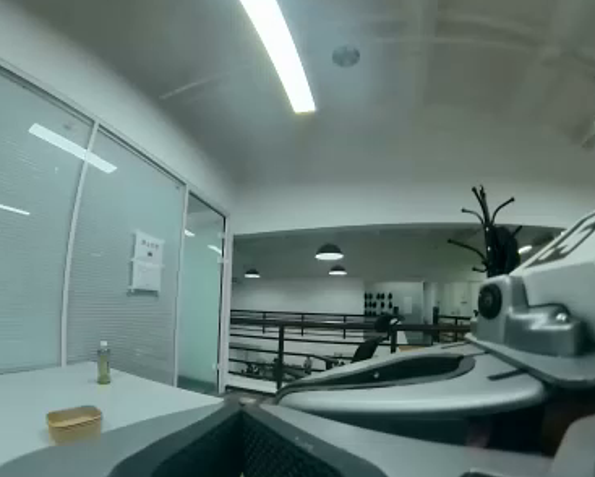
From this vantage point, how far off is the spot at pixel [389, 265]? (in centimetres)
652.6 cm.
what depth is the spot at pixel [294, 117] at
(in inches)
113.0 in.
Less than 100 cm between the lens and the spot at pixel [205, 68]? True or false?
False.
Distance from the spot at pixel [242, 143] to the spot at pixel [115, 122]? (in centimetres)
188.1 cm.
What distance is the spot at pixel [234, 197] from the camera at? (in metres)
3.374 m.
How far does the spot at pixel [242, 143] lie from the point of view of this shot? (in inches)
127.0 in.
